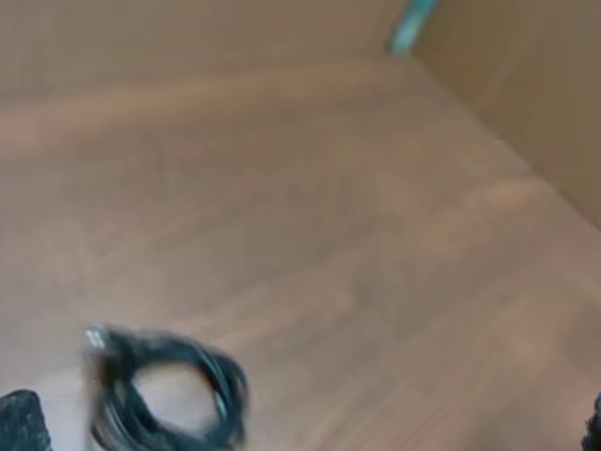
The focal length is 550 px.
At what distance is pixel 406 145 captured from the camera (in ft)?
3.065

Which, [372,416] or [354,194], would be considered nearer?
[372,416]

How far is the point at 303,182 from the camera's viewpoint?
78.3cm

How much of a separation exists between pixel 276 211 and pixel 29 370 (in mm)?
344

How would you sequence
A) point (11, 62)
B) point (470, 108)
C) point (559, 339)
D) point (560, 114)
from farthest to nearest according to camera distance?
point (470, 108) > point (560, 114) > point (559, 339) > point (11, 62)

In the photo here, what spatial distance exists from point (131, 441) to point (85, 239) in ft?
0.753

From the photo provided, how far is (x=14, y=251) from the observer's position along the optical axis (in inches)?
22.28

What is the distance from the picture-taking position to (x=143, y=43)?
768 millimetres

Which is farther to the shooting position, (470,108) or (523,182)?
(470,108)

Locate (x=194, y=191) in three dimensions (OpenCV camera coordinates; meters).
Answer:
(-0.132, -0.043, 0.701)

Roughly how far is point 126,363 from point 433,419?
328 millimetres

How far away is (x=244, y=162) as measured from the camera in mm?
768

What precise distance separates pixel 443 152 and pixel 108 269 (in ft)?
1.998

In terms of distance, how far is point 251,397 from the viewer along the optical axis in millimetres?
547

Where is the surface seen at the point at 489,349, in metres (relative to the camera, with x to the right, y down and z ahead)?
(0.240, 0.158, 0.692)

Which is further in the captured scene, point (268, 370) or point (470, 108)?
point (470, 108)

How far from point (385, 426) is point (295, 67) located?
639 millimetres

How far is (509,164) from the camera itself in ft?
3.312

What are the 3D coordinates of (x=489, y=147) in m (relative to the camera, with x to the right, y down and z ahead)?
(0.355, -0.147, 1.025)

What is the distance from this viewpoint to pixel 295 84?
0.942 meters

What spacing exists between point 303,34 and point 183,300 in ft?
1.828

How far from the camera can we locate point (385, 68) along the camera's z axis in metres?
1.084

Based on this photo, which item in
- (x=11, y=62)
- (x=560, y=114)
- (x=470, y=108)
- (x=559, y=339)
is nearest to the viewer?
(x=11, y=62)
